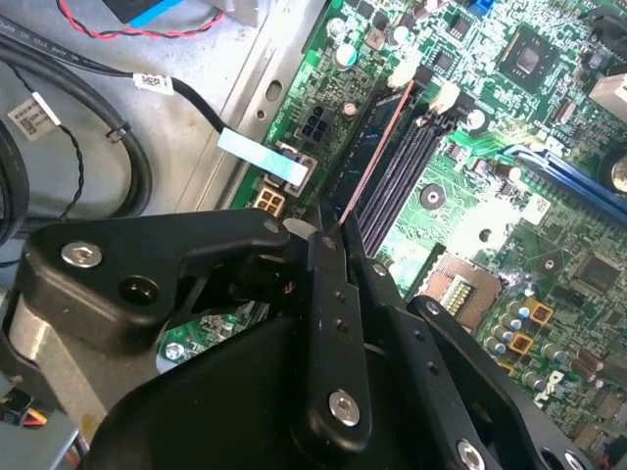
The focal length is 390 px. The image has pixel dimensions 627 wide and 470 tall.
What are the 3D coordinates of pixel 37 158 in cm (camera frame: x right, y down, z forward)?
(-11.6, -3.2, 16.1)

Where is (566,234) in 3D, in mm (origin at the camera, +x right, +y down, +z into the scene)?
(128, 0, 194)

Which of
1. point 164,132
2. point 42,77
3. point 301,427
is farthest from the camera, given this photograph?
point 164,132

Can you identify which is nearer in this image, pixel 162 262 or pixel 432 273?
pixel 162 262

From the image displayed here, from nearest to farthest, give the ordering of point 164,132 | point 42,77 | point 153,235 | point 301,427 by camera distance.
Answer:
1. point 301,427
2. point 153,235
3. point 42,77
4. point 164,132

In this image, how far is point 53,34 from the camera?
14.8 cm

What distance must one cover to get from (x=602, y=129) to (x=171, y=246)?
20.2cm

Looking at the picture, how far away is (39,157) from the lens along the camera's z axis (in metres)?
0.161

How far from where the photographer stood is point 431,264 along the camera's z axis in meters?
0.185

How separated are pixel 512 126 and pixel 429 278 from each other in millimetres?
79

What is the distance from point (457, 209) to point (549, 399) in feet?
0.427

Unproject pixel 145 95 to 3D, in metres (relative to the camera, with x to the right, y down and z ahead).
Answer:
(-0.071, -0.059, 0.162)

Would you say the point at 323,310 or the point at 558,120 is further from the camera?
the point at 558,120

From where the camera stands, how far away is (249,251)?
101 mm

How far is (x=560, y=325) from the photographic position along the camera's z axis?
0.679 ft

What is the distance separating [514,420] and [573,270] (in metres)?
0.150

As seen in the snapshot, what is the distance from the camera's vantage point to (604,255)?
0.200 meters

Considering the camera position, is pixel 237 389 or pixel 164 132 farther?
pixel 164 132

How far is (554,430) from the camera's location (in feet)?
0.278

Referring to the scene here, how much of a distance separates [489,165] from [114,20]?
171 mm

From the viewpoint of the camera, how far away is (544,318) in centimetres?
19.6

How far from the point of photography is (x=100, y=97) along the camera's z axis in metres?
0.148

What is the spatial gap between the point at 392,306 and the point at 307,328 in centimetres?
2.9
